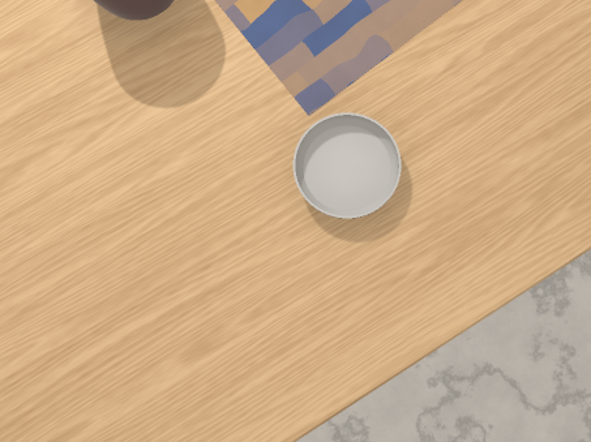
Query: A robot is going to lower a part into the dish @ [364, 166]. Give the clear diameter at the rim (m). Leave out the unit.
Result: 0.086
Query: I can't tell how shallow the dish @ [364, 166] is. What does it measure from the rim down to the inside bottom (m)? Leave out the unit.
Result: 0.012
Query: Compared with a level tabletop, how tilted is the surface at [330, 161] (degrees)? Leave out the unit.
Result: 0
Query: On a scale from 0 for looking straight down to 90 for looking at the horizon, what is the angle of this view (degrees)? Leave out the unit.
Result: 10
